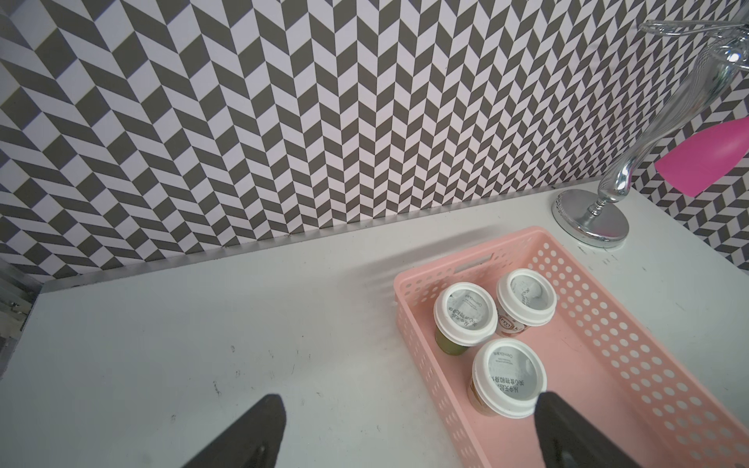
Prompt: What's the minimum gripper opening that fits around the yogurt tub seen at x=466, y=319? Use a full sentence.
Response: For the yogurt tub seen at x=466, y=319, the width is 3.0 in.

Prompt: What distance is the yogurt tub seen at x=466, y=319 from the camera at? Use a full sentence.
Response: In this image, the depth of the yogurt tub seen at x=466, y=319 is roughly 11.9 in.

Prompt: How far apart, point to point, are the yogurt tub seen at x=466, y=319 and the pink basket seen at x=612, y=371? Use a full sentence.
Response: The straight-line distance between the yogurt tub seen at x=466, y=319 and the pink basket seen at x=612, y=371 is 8.8 in.

